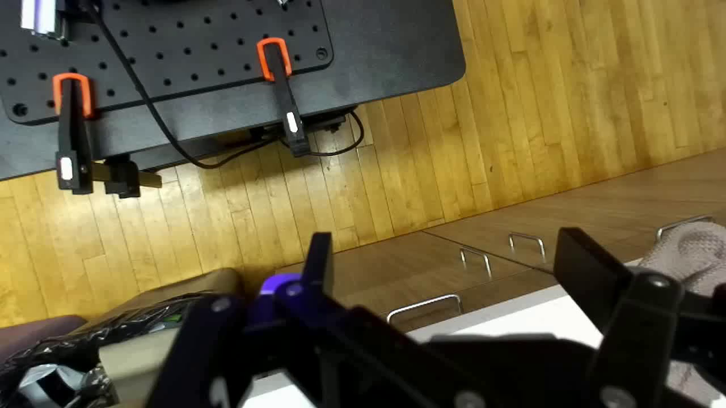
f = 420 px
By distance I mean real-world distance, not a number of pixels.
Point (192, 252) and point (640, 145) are 145.2 centimeters apart.
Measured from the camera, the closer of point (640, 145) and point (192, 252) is point (192, 252).
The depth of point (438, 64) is 43.0 centimeters.
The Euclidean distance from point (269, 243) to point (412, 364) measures 112.0 centimeters.
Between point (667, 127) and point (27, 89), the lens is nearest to point (27, 89).
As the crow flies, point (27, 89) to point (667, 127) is 170.1 centimeters.
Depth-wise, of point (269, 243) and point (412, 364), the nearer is point (412, 364).
